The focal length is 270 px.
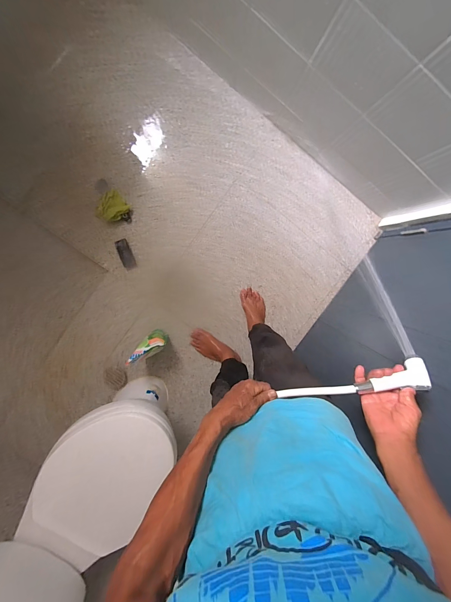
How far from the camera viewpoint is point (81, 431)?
0.79 metres

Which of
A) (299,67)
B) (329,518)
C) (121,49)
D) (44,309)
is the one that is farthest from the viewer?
(44,309)

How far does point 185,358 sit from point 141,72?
3.635 feet

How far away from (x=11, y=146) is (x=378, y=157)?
1.31 meters

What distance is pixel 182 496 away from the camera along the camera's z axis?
37.0 cm

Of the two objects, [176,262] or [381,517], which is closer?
[381,517]

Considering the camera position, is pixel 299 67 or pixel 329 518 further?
pixel 299 67

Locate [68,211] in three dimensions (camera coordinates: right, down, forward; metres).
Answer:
(-0.602, -0.344, 1.038)

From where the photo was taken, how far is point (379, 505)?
32.7cm

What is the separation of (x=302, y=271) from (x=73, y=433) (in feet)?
3.26

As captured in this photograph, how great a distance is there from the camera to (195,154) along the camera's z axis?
104.2 cm

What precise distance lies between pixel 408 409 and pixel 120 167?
1.15 m

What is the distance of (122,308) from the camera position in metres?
1.13

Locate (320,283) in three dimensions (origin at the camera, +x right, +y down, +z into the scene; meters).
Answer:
(0.410, -0.075, 1.165)

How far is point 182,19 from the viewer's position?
899 mm

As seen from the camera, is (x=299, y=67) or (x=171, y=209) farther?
(x=171, y=209)

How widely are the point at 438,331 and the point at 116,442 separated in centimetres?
95.9

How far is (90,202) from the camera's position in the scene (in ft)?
3.39

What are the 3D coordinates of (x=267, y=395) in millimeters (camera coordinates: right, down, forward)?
(81, 183, 526)

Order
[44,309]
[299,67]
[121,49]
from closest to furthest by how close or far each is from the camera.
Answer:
1. [299,67]
2. [121,49]
3. [44,309]

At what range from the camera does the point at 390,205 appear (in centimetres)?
101.7

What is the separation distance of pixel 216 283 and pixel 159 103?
0.70 m

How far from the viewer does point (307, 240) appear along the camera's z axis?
3.693 ft
